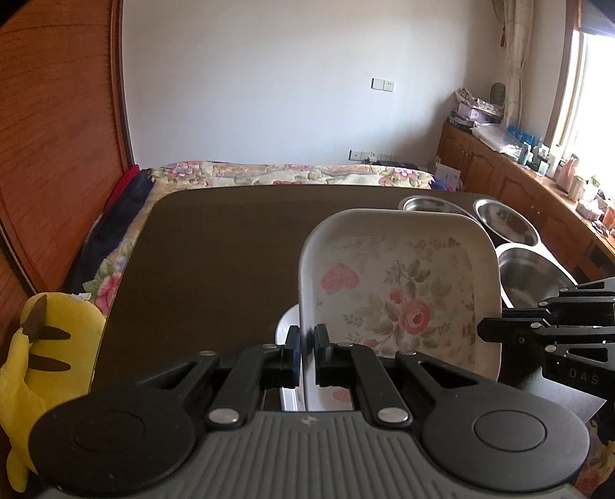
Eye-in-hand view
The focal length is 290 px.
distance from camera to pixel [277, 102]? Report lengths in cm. About 175.9 centimeters from the camera.
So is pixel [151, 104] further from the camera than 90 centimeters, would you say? Yes.
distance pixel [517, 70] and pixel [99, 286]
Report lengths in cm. Best guess: 255.1 centimeters.
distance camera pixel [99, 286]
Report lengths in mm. Looks like 584 millimeters.
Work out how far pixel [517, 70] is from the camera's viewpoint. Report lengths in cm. Roughly 124.5 centimeters.
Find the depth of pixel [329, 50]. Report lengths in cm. That's 153.0 centimeters.
